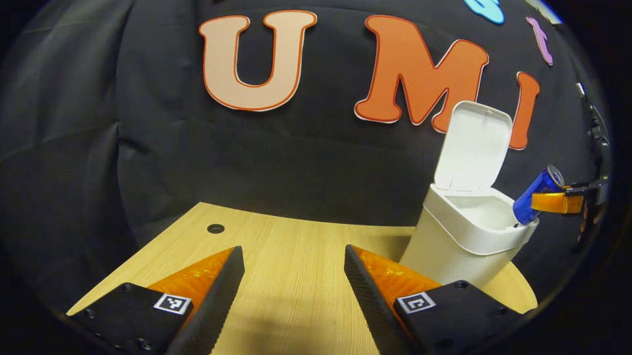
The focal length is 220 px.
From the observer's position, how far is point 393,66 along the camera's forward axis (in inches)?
16.81

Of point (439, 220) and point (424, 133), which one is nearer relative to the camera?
point (439, 220)

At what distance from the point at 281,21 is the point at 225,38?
0.551 feet

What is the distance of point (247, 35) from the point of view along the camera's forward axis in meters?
0.41

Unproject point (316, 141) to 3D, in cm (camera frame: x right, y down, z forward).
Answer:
(0.3, -11.0, 55.7)

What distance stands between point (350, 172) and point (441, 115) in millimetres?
321

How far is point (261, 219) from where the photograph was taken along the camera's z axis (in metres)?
0.70

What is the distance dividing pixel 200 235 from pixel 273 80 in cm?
55.3

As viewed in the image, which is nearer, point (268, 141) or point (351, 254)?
point (351, 254)

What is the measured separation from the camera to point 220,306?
86mm

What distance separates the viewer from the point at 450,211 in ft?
1.00

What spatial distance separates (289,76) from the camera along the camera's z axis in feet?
1.53

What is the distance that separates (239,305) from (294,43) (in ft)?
2.31

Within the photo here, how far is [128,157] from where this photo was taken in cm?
46.4

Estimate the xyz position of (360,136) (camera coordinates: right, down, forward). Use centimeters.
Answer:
(12.1, -12.2, 54.1)

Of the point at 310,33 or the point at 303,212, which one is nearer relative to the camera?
the point at 310,33

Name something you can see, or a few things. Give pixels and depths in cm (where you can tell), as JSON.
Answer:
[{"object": "white desktop bin", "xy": [466, 234], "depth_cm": 24.7}, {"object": "wooden table", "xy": [281, 247], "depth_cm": 58.9}, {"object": "blue can", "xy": [526, 205]}]

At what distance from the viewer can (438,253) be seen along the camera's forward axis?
1.042ft
